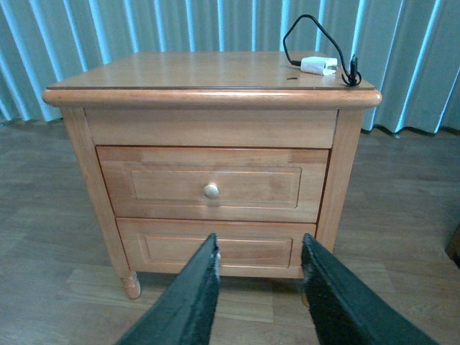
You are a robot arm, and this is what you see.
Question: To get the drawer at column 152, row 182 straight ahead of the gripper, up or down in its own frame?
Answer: Down

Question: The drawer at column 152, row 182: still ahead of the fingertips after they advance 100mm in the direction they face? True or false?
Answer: True

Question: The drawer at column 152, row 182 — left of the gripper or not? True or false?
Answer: True

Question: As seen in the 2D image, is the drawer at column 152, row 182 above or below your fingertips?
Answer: Above

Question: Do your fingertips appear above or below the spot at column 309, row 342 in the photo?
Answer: Above

